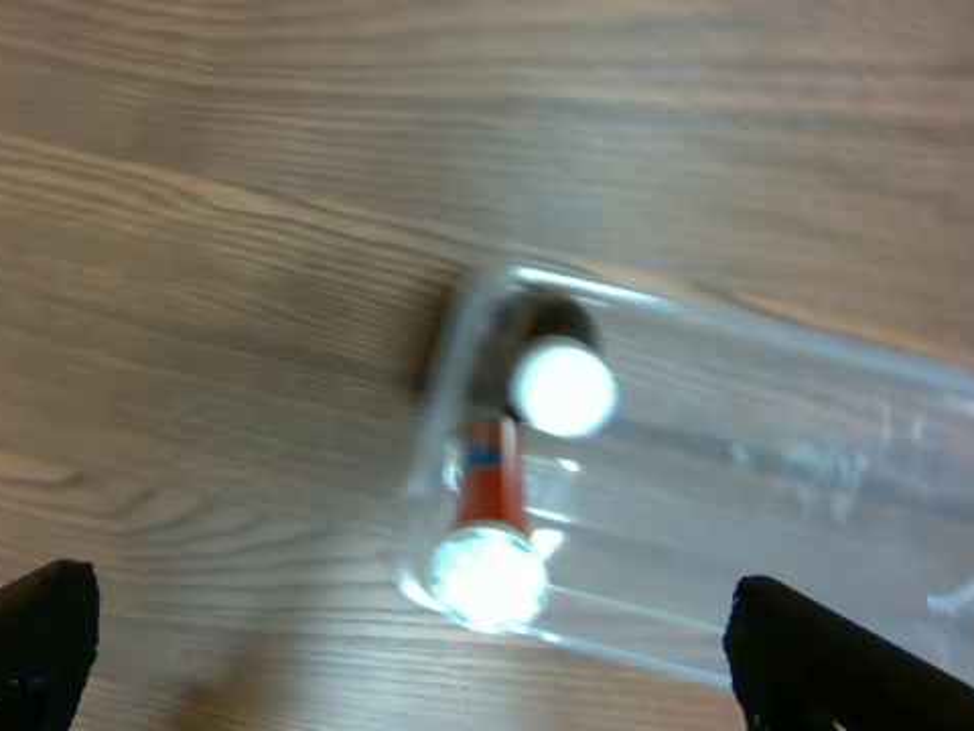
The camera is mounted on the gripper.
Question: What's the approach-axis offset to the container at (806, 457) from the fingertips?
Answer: 0.202 metres

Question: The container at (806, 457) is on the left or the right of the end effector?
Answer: right

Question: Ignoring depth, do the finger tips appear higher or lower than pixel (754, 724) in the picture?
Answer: higher

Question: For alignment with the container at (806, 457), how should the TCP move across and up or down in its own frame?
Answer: right 0.196 metres, then down 0.111 metres

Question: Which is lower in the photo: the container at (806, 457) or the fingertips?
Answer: the fingertips

